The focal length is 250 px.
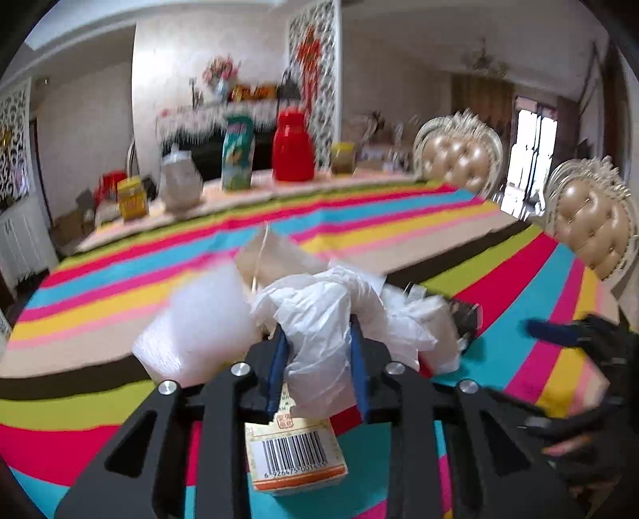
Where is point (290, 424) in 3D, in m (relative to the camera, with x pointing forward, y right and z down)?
(0.118, -0.017, 0.093)

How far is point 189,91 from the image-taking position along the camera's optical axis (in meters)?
1.79

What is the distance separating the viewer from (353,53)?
8.668 feet

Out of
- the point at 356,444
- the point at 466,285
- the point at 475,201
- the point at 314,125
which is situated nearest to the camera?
the point at 356,444

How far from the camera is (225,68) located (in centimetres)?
179.1

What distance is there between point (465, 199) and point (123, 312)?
2.894 ft

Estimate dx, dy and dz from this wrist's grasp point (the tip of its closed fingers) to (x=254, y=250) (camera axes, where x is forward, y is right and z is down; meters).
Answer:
(0.062, -0.052, -0.045)

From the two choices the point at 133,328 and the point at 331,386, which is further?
the point at 133,328

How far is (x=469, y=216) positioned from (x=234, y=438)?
66.3 cm

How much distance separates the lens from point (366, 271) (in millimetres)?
339

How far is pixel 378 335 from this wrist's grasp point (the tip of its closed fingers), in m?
0.04

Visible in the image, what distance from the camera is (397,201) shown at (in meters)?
0.61

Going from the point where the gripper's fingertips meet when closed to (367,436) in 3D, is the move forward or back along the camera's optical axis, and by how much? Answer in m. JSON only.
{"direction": "forward", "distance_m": 0.020}

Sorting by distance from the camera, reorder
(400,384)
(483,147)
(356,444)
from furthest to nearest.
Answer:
1. (483,147)
2. (356,444)
3. (400,384)

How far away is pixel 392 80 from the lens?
3.25 m

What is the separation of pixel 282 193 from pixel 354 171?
0.33m

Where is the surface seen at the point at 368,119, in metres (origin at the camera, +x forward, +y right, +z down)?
(3.123, 0.720, -2.096)

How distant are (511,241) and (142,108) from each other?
9.432ft

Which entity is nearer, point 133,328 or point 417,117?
point 133,328

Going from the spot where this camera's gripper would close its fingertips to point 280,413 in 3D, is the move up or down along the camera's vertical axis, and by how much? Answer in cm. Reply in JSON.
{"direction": "down", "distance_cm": 5.4}

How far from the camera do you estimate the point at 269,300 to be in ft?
0.39

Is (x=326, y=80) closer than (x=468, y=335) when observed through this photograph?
No

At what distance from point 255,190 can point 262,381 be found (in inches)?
26.40

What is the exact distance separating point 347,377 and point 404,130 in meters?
4.65

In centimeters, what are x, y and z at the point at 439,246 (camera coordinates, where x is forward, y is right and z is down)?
(40.3, 21.5, -2.9)

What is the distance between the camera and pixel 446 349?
0.591ft

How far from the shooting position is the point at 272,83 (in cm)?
211.4
